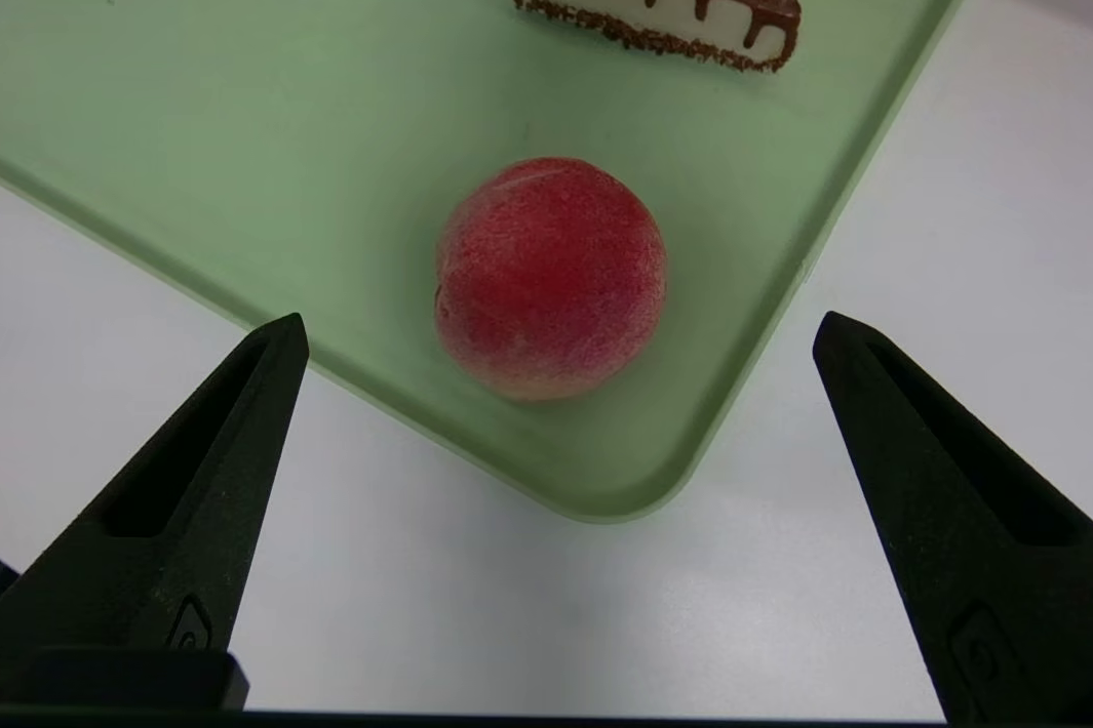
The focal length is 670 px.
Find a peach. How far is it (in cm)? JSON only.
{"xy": [552, 276], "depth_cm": 17.0}
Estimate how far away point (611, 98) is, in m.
0.239
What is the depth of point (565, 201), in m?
0.175
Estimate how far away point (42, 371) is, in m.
0.277
